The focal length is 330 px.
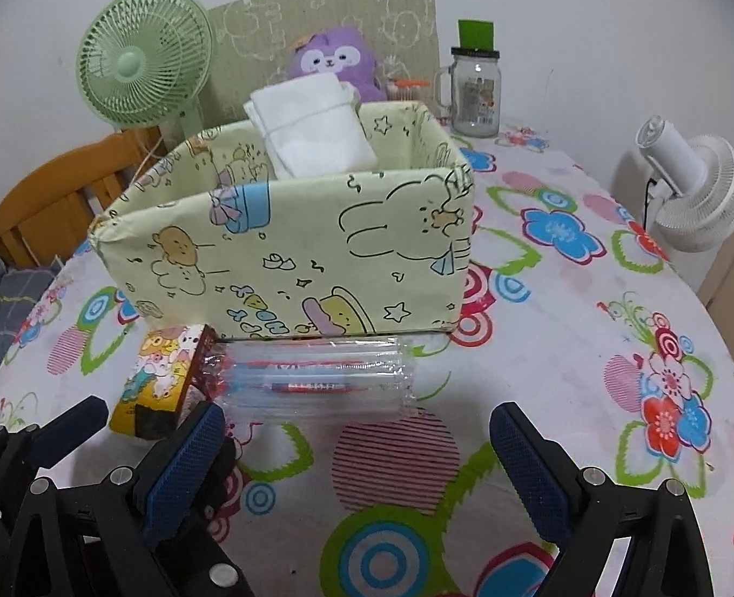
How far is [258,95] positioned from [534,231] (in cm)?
23.6

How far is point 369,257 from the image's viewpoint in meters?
0.144

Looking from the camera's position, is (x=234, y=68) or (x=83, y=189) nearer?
(x=234, y=68)

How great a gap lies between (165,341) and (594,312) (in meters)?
0.271

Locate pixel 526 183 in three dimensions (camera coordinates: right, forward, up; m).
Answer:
(0.175, 0.319, 0.126)

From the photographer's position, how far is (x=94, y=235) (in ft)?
0.417

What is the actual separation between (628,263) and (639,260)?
20mm

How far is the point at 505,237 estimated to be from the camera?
249 mm

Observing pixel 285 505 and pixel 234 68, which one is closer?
pixel 285 505

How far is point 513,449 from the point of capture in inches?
3.52

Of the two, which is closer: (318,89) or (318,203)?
(318,203)

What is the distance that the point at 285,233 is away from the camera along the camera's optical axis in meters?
0.135

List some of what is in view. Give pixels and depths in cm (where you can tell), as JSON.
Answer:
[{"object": "white fan", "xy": [694, 185]}, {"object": "purple plush toy", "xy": [332, 58], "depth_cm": 40.3}, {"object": "clear plastic pouch", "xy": [316, 380]}, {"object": "round table", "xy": [603, 331], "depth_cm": 17.4}, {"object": "green lid", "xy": [476, 34]}]

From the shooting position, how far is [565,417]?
140mm

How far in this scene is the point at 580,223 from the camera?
0.263 metres

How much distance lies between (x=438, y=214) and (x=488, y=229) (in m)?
0.150

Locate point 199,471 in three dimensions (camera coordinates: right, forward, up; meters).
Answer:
(-0.051, 0.082, -0.053)

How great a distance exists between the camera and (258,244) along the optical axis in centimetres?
14.0
